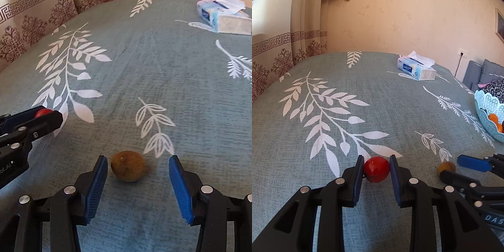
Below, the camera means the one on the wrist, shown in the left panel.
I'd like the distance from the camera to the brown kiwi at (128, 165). approximately 11.7 cm
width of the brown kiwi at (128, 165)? approximately 2.9 cm
